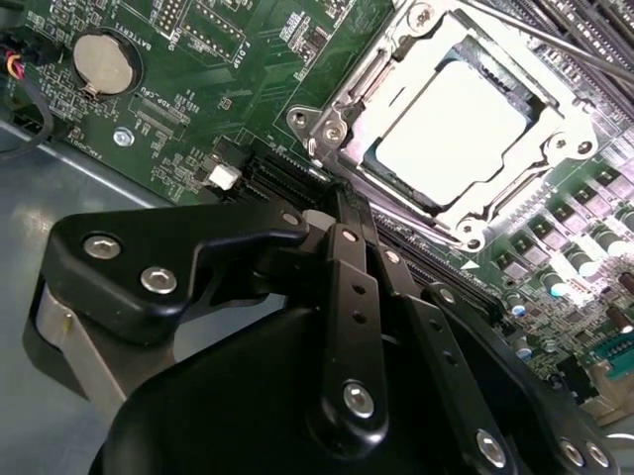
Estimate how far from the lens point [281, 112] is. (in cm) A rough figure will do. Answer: roughly 15 centimetres
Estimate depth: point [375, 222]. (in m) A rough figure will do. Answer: roughly 0.17 metres
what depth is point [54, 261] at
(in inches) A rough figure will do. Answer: roughly 3 inches
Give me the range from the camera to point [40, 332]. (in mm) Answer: roughly 80 millimetres
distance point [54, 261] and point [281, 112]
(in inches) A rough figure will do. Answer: roughly 4 inches
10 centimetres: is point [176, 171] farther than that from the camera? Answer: yes
